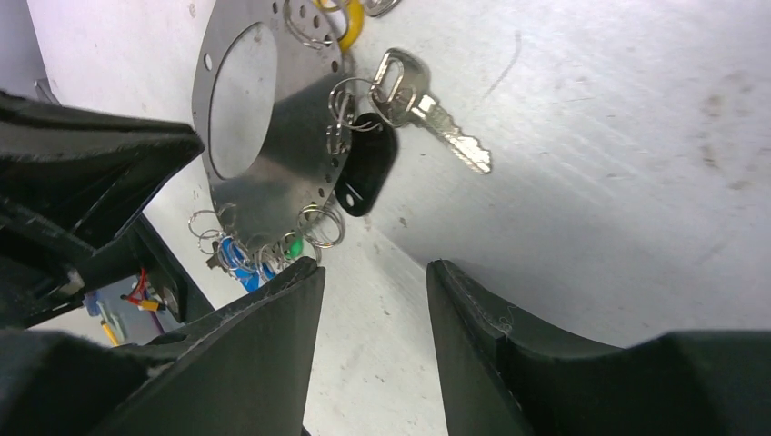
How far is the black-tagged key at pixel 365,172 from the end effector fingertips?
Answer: Roughly 1.5 inches
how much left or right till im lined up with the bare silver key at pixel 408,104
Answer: 0.5 inches to the right
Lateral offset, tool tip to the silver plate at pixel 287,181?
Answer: 1.7 inches to the left
